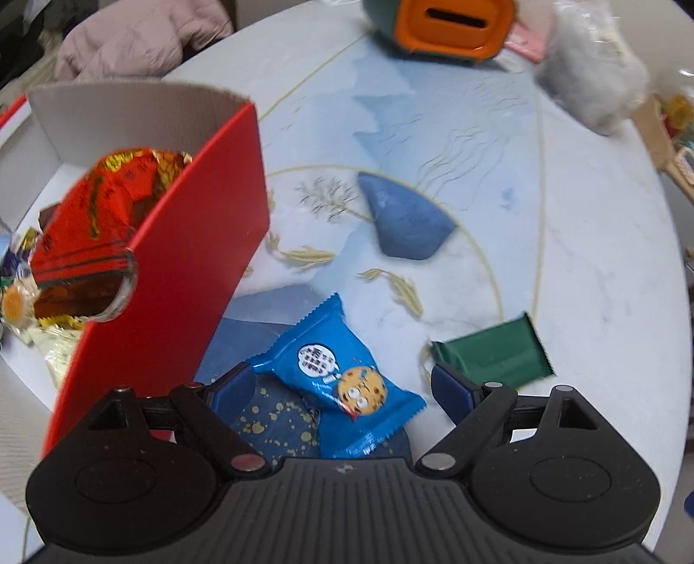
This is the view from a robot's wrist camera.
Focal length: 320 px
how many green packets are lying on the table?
there's one green packet on the table.

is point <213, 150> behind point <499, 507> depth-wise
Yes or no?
yes

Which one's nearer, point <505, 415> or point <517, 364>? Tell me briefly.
Between point <505, 415> and point <517, 364>, the lens is nearest to point <505, 415>.

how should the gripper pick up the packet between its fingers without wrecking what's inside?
close on it gently and lift slowly so the contents don't get crushed.

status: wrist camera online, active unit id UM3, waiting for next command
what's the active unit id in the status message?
the active unit id is UM3.

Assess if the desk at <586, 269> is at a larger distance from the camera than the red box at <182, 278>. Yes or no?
yes

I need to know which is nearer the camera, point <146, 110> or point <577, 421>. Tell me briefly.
Of point <146, 110> and point <577, 421>, nearest the camera position is point <577, 421>.

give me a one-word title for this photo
snacks

